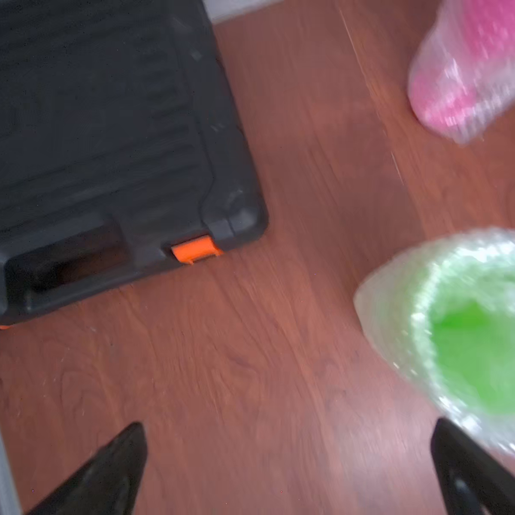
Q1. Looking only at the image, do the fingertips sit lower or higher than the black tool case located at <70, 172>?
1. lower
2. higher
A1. 1

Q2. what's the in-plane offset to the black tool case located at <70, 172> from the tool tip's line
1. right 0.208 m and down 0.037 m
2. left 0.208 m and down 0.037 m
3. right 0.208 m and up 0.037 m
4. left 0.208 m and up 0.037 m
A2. 4

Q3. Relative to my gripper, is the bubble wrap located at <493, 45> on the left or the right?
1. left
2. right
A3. 2

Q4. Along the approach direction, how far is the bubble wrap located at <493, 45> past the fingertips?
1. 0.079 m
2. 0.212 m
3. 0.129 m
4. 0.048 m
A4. 2

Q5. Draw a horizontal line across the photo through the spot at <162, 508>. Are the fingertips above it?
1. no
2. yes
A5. 2

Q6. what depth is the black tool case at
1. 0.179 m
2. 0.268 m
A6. 2

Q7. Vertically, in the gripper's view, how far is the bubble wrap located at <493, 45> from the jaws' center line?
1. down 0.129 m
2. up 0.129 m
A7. 2

